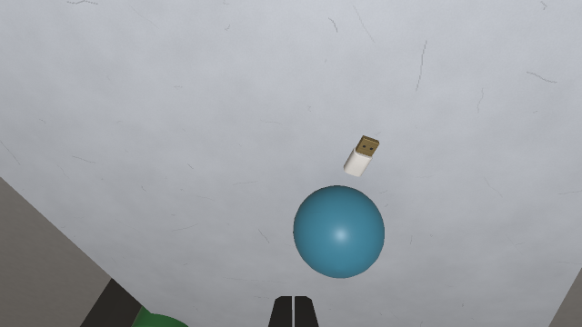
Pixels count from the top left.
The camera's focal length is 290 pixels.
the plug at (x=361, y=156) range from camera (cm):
20
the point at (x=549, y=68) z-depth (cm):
16
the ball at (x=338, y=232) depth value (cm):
18
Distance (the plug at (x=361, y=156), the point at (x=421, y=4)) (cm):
9
